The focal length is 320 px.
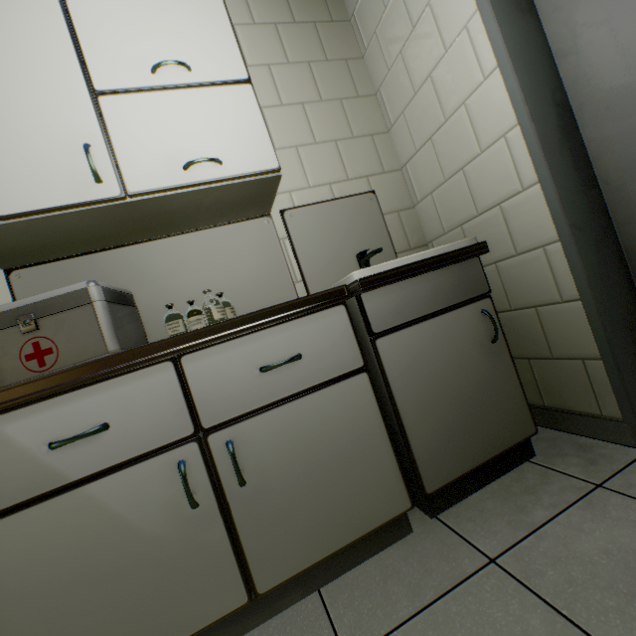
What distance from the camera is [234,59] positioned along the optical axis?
1.33 meters

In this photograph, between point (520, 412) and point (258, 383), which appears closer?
point (258, 383)

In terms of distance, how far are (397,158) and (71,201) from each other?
173 cm

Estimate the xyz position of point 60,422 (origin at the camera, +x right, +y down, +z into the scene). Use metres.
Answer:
(-0.72, 0.29, 0.89)

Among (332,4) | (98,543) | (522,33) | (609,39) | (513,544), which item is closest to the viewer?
(98,543)

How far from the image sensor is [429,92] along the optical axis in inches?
64.3

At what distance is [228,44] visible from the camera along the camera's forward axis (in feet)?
4.35

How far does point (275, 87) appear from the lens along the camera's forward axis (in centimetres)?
182

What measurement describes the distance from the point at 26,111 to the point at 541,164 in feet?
6.19

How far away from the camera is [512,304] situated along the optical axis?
157 cm

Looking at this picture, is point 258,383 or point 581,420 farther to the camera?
point 581,420

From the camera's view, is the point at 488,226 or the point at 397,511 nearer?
the point at 397,511

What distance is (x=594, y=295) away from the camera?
1214 millimetres

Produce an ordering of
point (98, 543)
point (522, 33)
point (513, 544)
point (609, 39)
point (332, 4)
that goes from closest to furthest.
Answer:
1. point (98, 543)
2. point (513, 544)
3. point (609, 39)
4. point (522, 33)
5. point (332, 4)

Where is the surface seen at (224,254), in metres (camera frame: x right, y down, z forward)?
(-0.48, -0.32, 1.64)

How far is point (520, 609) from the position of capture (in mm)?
806

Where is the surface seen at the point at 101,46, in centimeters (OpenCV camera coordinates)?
(-81, -101, 119)

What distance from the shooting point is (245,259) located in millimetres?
1664

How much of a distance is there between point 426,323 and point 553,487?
2.46ft

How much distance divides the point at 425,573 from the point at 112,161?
175cm

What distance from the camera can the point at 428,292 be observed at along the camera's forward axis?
127cm

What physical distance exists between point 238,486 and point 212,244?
1136 millimetres

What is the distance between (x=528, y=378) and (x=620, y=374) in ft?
1.38
